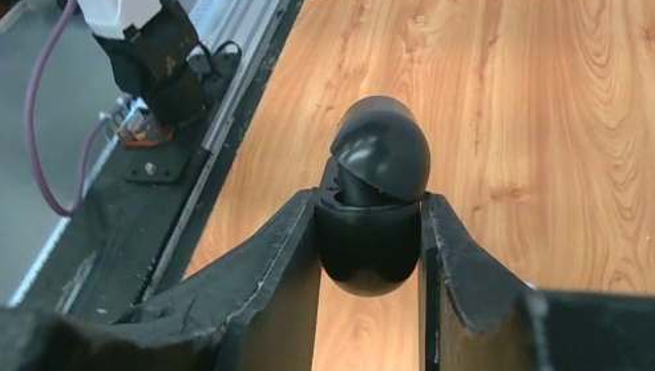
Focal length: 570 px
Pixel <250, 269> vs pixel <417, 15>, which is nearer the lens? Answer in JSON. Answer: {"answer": "pixel <250, 269>"}
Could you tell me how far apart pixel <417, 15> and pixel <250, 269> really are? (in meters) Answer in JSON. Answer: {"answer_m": 0.644}
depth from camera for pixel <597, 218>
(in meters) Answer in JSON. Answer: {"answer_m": 0.461}
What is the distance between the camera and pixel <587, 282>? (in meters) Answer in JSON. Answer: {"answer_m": 0.433}
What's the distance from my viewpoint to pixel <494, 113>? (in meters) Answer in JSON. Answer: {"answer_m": 0.559}
